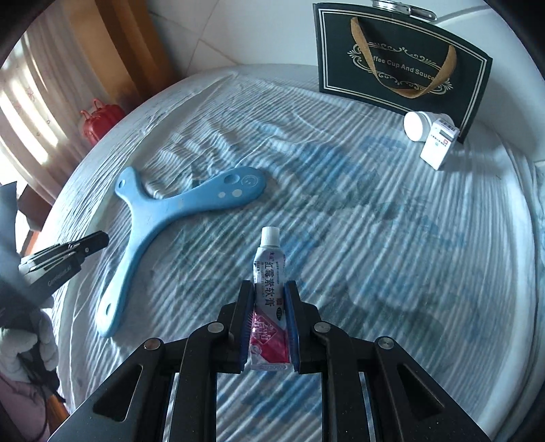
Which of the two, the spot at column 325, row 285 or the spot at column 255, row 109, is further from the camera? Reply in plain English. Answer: Between the spot at column 325, row 285 and the spot at column 255, row 109, the greater distance from the camera belongs to the spot at column 255, row 109.
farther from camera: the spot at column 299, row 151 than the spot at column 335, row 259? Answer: Yes
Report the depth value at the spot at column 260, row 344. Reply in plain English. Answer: The camera sees the spot at column 260, row 344 at a depth of 94mm.
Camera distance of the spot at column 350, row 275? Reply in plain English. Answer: The distance between the lens and the spot at column 350, row 275 is 152mm.
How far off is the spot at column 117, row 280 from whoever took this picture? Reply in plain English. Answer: The spot at column 117, row 280 has a depth from the camera of 175mm.
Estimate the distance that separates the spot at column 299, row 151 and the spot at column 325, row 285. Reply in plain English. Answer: As the crow flies, the spot at column 299, row 151 to the spot at column 325, row 285 is 144mm.
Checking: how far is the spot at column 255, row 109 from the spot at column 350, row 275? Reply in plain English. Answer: From the spot at column 255, row 109 to the spot at column 350, row 275 it is 264mm.
